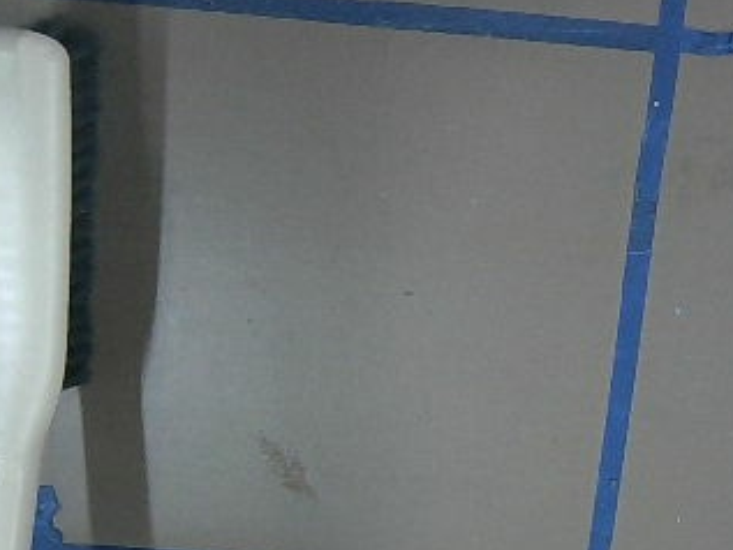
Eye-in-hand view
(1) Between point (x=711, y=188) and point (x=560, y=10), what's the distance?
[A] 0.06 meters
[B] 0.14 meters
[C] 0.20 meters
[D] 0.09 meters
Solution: D
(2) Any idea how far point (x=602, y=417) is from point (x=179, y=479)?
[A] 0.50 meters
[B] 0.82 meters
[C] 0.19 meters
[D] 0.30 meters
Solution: C
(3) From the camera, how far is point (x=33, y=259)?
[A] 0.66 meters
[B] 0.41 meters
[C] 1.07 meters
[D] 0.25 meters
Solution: B
